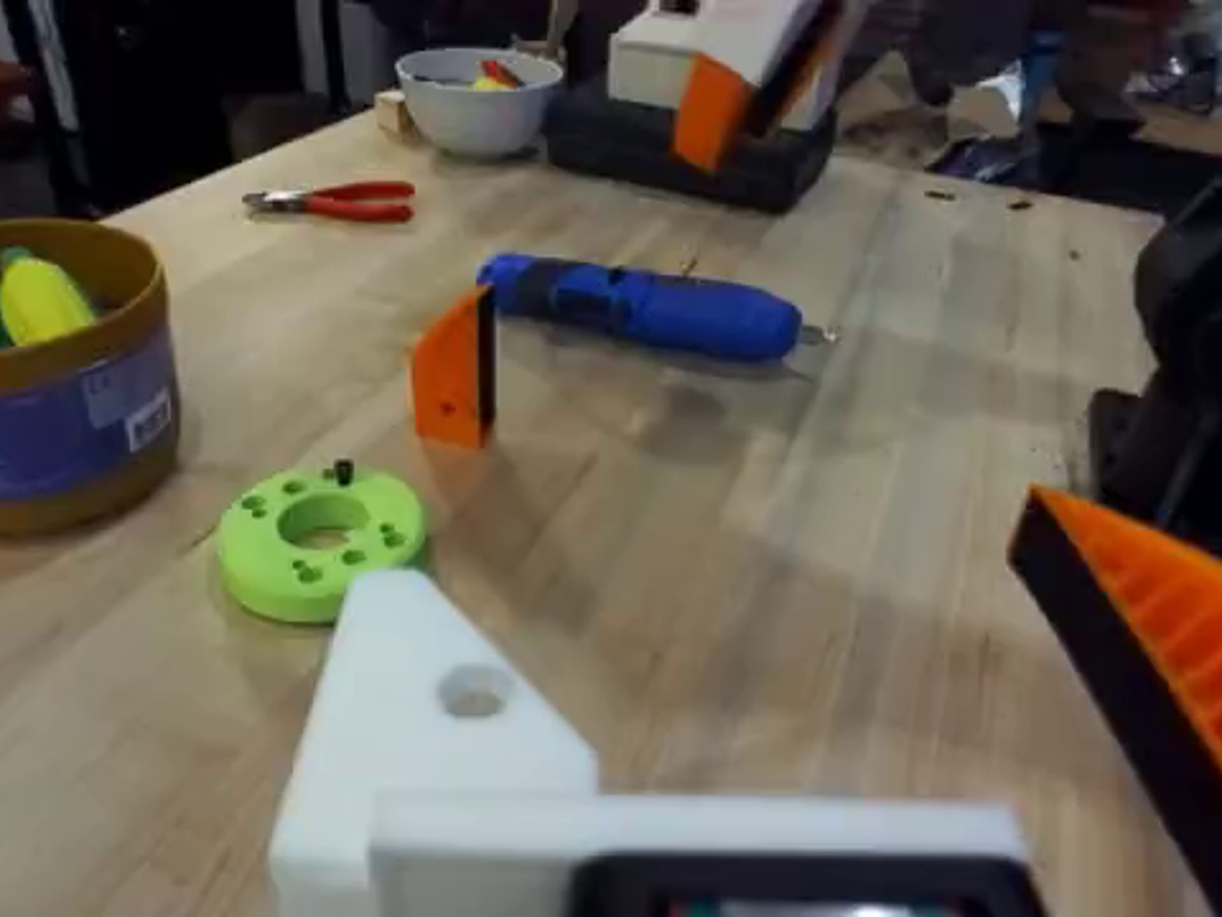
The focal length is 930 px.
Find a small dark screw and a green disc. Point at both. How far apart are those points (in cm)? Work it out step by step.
Small dark screw: pixel (342, 475), depth ≈ 42.1 cm
Green disc: pixel (319, 541), depth ≈ 41.6 cm
Difference across the image ≈ 3.1 cm
Depth difference = 42.1 − 41.6 = 0.5 cm
Distance = √(difference across the image² + depth difference²) = √(3.1² + 0.5²) = 3.1 cm
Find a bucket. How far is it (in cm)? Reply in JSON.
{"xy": [1, 383], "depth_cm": 35.8}
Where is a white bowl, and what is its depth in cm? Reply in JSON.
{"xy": [477, 98], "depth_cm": 79.4}
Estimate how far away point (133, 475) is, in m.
0.42
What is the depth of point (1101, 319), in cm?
66.7
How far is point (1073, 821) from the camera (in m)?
0.33
